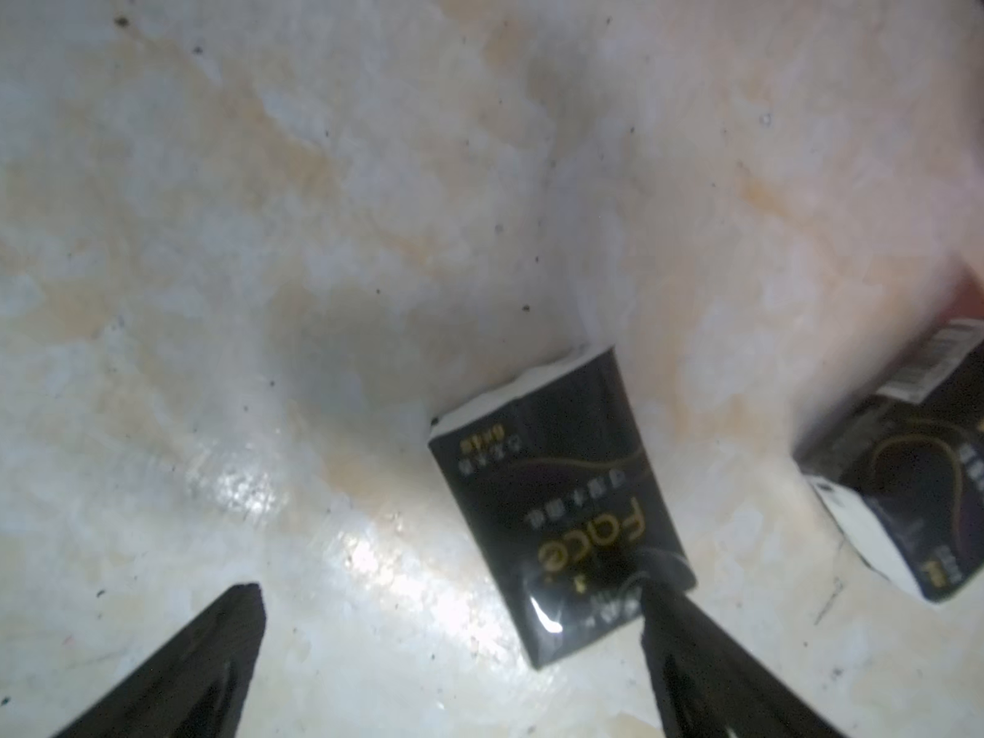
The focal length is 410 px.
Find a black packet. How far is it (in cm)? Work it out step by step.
Location: (537, 452)
Opposite edges: (479, 545), (649, 465)
Size in the image = √((649 - 479)² + (545 - 465)²) = 188 px
True size ≈ 4.3 cm
Distance = focal length × true size / size in the image = 410 × 4.3 / 188 = 9.4 cm
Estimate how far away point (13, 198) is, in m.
0.10
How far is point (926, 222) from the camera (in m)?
0.12
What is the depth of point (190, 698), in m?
0.07
